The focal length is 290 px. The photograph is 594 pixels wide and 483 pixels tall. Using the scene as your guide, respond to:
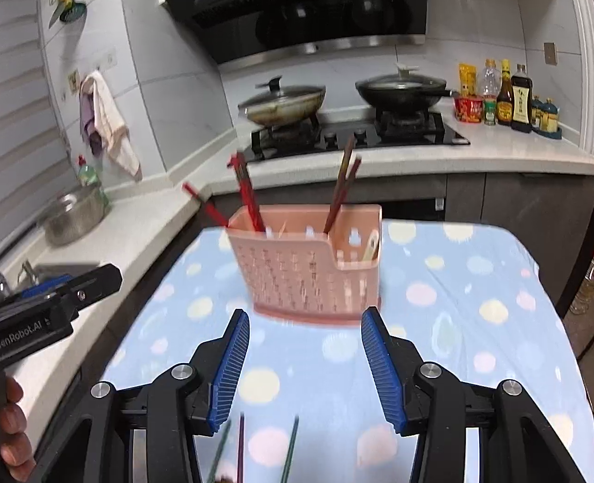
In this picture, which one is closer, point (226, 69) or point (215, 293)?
point (215, 293)

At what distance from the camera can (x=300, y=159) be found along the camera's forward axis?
79.8 cm

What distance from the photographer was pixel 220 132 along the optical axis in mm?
1165

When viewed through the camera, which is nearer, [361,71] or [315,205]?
[315,205]

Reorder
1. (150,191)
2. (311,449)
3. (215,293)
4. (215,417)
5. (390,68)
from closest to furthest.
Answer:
(215,417), (311,449), (215,293), (150,191), (390,68)

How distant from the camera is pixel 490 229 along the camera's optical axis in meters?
0.455

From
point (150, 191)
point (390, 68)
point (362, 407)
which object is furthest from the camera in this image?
point (390, 68)

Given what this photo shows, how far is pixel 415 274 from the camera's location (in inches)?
16.57

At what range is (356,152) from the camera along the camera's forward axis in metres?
0.768

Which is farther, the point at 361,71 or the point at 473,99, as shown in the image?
the point at 361,71

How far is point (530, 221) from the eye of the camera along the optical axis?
680 millimetres

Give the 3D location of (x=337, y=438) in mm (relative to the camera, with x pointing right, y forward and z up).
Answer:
(41, 243, -203)

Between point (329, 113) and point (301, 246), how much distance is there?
102.6 centimetres

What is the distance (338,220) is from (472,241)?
0.281m

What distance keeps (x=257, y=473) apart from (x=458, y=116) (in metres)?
1.242

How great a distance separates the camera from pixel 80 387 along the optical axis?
0.326 m

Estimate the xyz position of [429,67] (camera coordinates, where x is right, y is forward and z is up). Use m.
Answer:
(0.556, 0.962, 0.745)

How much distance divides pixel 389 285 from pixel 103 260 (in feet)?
1.943

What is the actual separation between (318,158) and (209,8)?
27.34 inches

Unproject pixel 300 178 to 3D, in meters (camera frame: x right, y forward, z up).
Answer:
(0.008, 0.748, 0.168)

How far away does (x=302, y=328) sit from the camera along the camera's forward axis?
14.98 inches

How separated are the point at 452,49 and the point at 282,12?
0.717 meters

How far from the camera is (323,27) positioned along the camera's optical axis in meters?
0.875
